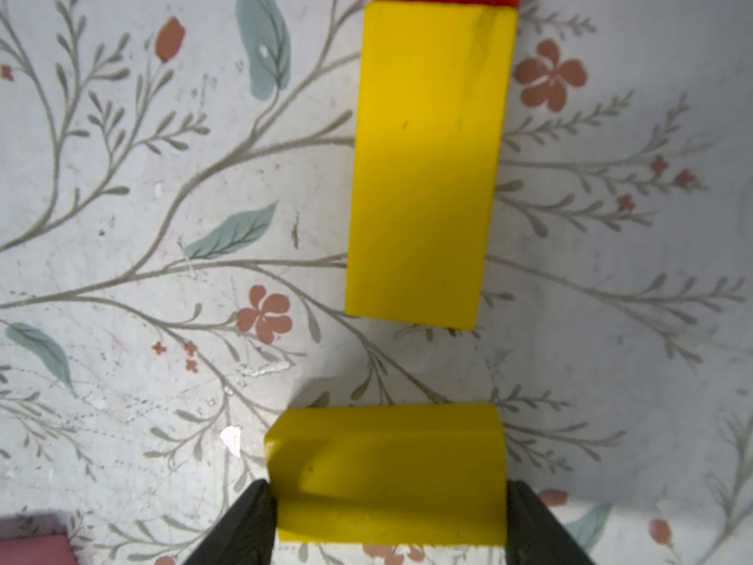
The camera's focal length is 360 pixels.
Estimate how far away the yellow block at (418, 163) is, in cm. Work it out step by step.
Actual size: about 3.0 cm
Edges: (355, 159), (496, 168)
Size in pixels = sqrt((496 - 355)^2 + (168 - 159)^2) = 141 px
Depth = focal length * actual size / size in pixels = 360 * 3.0 / 141 = 7.7 cm
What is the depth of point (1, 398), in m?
0.117
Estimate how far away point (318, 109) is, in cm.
9.0
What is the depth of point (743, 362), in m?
0.091
